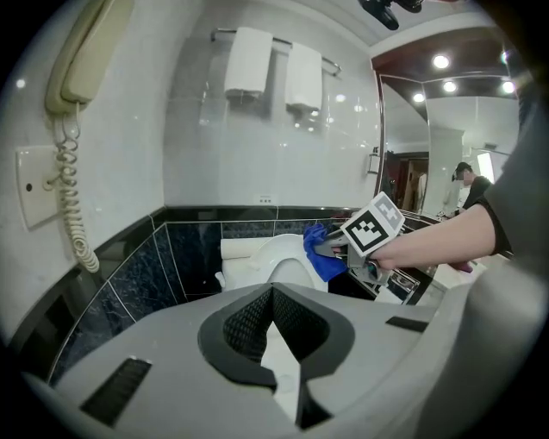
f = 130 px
Between pixel (271, 268) and pixel (172, 224), which is at greater depth?
pixel (172, 224)
In this image, which is closer: pixel (232, 171) or pixel (285, 230)?
pixel (232, 171)
What's the camera depth reading for pixel (380, 292)? Report lengths in centimetres.
about 41.1 centimeters
How far away from the viewer does pixel (260, 188) sit? Report lengths in centimetres.
about 51.2 centimeters
So how far is pixel (285, 230) from pixel (172, 224)? Report lengths in centimetres.
about 48.8 centimeters
From where this photo was taken, how far away is pixel (371, 142)? Report lengths in centimetres.
about 63.1 centimeters
